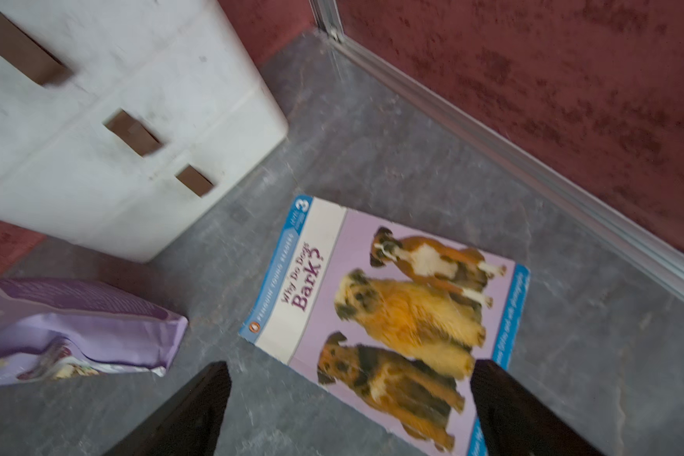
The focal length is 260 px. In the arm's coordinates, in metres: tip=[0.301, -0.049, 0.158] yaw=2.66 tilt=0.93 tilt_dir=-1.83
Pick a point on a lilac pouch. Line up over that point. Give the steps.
Lilac pouch: at (57, 328)
Spot straight below the gripper: (396, 367)
Error right in the picture: about -0.233 m
Error up in the picture: about 0.022 m
Picture right, in the arm's axes = (cos(yaw), sin(yaw)) = (cos(2.66), sin(2.66)) = (-0.886, 0.463)
Picture up, in the arm's axes = (-sin(yaw), cos(yaw)) = (-0.463, -0.886)
Move = error right * picture right + error up * picture up = -0.233 * (-0.886, 0.463) + 0.022 * (-0.463, -0.886) = (0.196, -0.127) m
Goal = tip + move = (0.301, -0.049) + (0.196, -0.127) = (0.497, -0.176) m
Length of the move = sqrt(0.196^2 + (-0.127)^2) = 0.234 m
Lined up already (within 0.02 m)? 0.234 >= 0.02, so no
